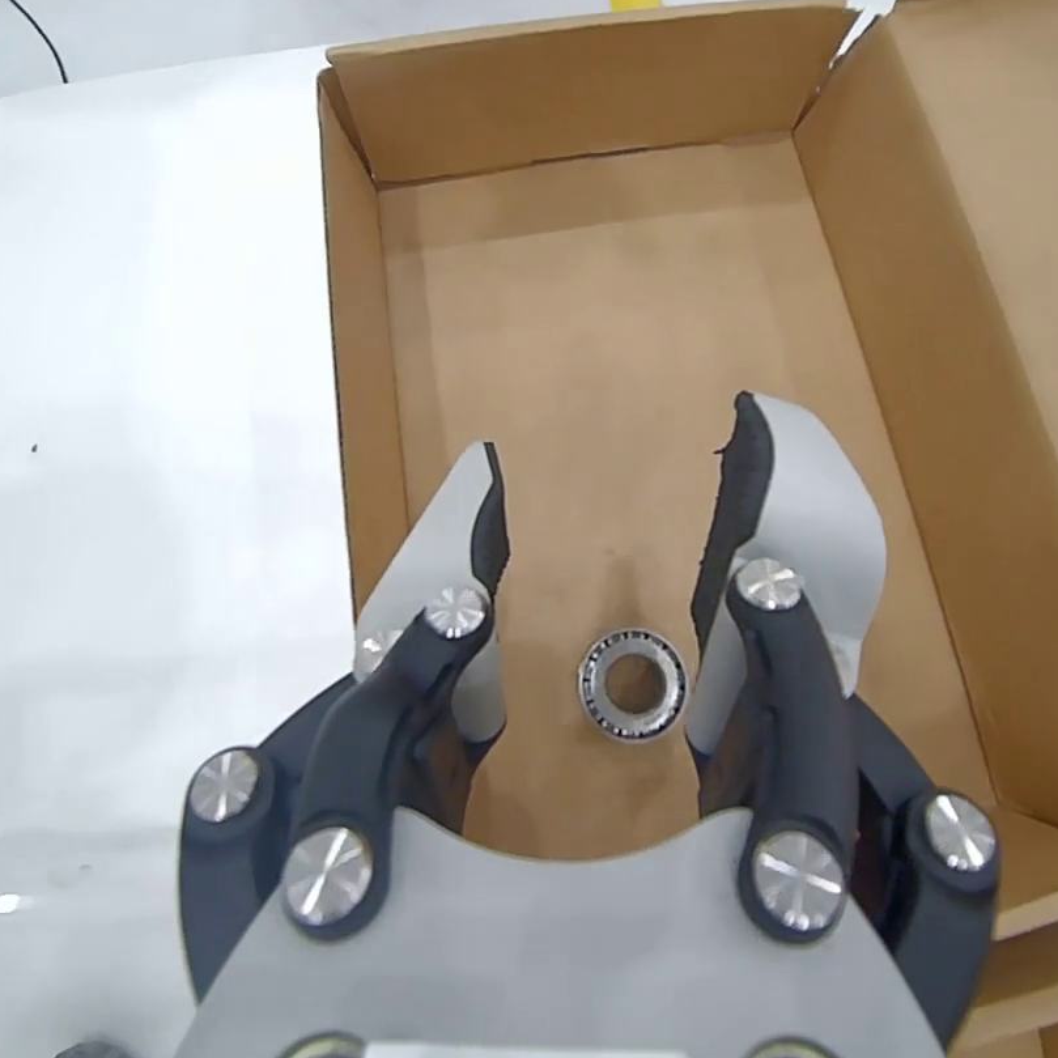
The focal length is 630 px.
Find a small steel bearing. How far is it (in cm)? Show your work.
Location: (627, 644)
Edges: (593, 644), (673, 724)
Span in the image = sqrt((673 - 593)^2 + (724 - 644)^2) = 113 px
Actual span ≈ 3.8 cm
Depth = focal length * actual span / span in the image = 630 * 3.8 / 113 = 21.2 cm
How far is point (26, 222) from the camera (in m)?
0.282
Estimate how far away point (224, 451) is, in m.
0.254
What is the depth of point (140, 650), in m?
0.231
